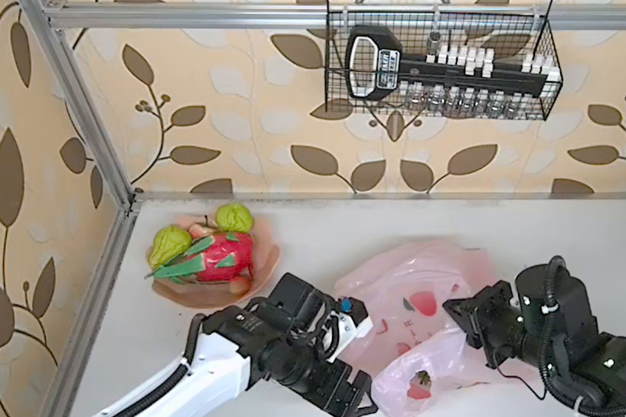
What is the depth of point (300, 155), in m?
1.180
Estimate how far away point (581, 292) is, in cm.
57.6
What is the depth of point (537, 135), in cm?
114.2
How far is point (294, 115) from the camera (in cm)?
110.3
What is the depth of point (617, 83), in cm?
104.9
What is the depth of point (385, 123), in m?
1.119
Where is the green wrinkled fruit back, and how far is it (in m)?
(235, 217), 1.068 m
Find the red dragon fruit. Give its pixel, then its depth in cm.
(224, 255), 101.3 cm
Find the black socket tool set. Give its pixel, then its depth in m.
(503, 84), 0.860 m
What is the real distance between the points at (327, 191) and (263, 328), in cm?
69.0
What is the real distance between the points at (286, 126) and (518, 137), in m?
0.469
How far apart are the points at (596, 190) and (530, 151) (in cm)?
20.6
